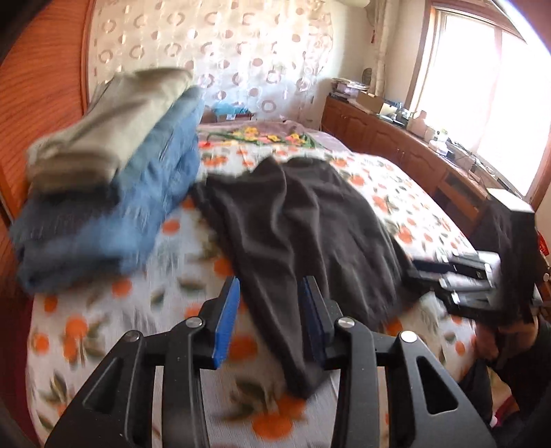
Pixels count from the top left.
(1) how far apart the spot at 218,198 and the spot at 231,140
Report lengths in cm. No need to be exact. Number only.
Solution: 93
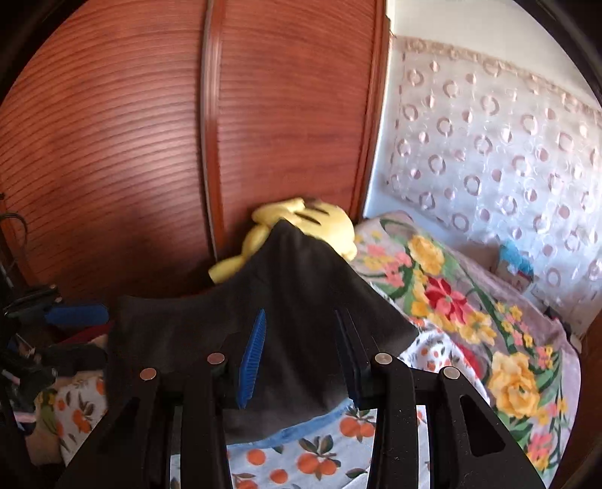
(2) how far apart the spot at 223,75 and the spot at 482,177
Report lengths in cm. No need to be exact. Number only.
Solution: 73
